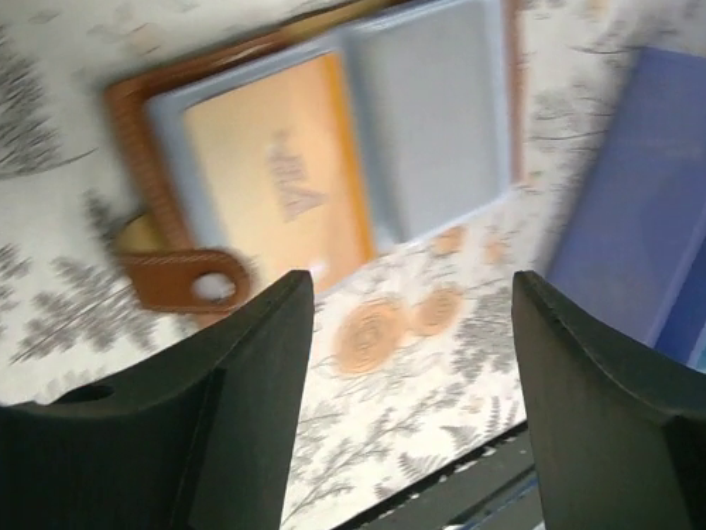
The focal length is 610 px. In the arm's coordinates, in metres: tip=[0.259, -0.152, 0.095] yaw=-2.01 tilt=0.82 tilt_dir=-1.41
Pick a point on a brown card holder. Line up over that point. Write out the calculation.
Brown card holder: at (164, 262)
Where the gripper would land: (273, 186)
Gap right in the picture: about -0.039 m
Gap up in the picture: about -0.011 m
Picture right, in the arm's axes = (cos(yaw), sin(yaw)) = (cos(-2.01), sin(-2.01)) = (-0.425, -0.905)
Picture up, in the arm's axes = (-sin(yaw), cos(yaw)) = (0.905, -0.425)
Move = gap right * picture right + gap up * picture up = -0.039 * (-0.425, -0.905) + (-0.011) * (0.905, -0.425) = (0.007, 0.040) m
New position = tip + move = (0.259, -0.152) + (0.007, 0.040) = (0.266, -0.112) m
Length of the move = sqrt(0.007^2 + 0.040^2) = 0.041 m
Lined up already (within 0.02 m)? 0.041 >= 0.02, so no
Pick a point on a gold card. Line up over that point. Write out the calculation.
Gold card: at (273, 129)
Where the gripper would land: (273, 186)
Gap right in the picture: about 0.001 m
Gap up in the picture: about 0.018 m
Picture right, in the arm's axes = (cos(yaw), sin(yaw)) = (cos(-2.01), sin(-2.01)) = (-0.425, -0.905)
Picture up, in the arm's axes = (-sin(yaw), cos(yaw)) = (0.905, -0.425)
Move = gap right * picture right + gap up * picture up = 0.001 * (-0.425, -0.905) + 0.018 * (0.905, -0.425) = (0.016, -0.009) m
New position = tip + move = (0.259, -0.152) + (0.016, -0.009) = (0.275, -0.161) m
Length of the move = sqrt(0.016^2 + (-0.009)^2) = 0.018 m
Lined up already (within 0.02 m)? 0.018 < 0.02, so yes
